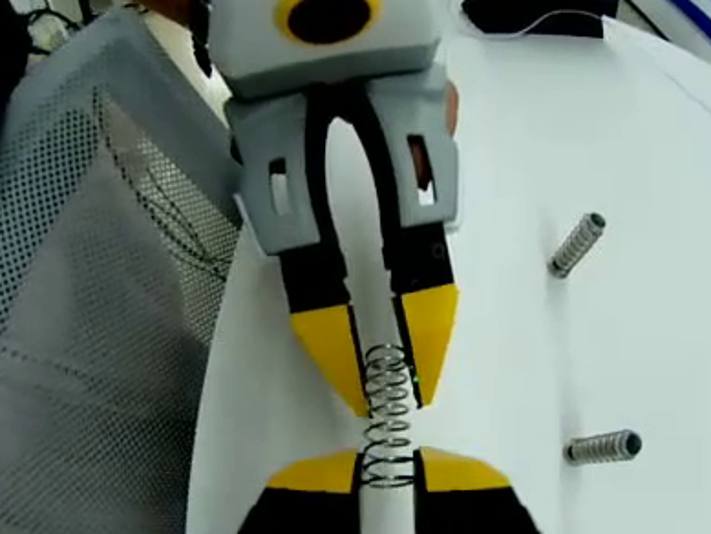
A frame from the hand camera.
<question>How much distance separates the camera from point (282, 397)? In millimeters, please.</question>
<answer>Depth: 199 millimeters.</answer>
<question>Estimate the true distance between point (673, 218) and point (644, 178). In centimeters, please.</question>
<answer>The distance is about 4.8 centimeters.</answer>
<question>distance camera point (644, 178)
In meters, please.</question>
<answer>I'd say 0.275 meters.</answer>
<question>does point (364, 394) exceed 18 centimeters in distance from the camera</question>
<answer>No.</answer>
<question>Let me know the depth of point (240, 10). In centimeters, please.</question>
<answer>Its depth is about 8.1 centimeters.</answer>
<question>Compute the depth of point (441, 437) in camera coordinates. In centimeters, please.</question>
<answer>The camera is 18.6 centimeters from point (441, 437).</answer>
